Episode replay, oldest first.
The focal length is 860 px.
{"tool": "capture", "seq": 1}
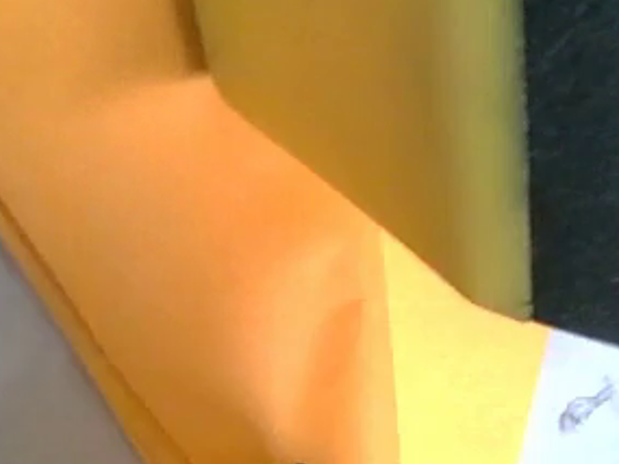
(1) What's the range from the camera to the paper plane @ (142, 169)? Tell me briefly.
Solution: It's roughly 8.6 cm from the lens.
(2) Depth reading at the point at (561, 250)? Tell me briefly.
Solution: It's roughly 6.2 cm from the lens.
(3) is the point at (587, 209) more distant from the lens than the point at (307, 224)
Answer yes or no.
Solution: No.
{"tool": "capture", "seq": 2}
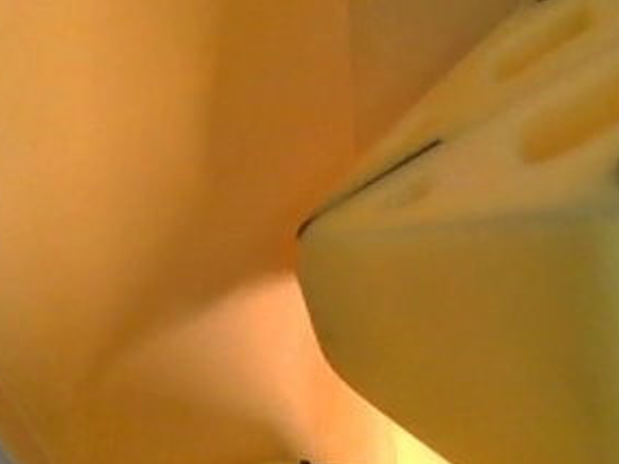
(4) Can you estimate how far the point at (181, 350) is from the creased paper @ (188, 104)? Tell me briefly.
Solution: They're about 2.5 cm apart.
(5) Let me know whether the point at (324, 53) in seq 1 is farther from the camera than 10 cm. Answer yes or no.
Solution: No.
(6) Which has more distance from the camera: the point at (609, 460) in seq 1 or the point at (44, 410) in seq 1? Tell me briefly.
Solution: Farther: the point at (609, 460) in seq 1
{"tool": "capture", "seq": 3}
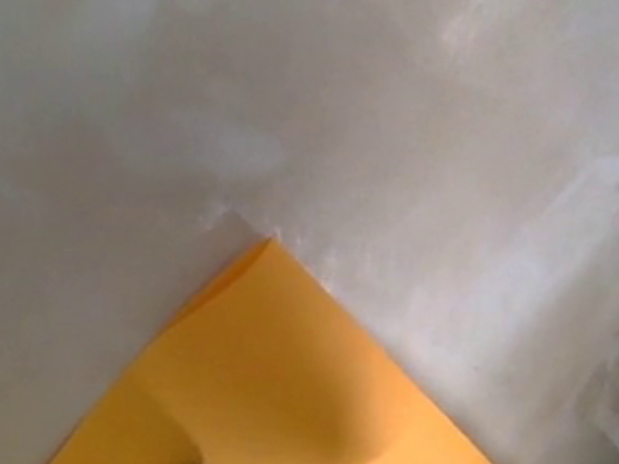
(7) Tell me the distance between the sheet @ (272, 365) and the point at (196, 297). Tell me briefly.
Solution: Around 1.3 cm, point to point.
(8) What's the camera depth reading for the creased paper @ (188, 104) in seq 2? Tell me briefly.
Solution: Its depth is about 8.5 cm.
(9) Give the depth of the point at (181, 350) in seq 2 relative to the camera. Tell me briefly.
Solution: That's 8.7 cm.
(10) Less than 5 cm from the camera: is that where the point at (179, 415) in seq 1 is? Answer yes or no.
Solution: No.
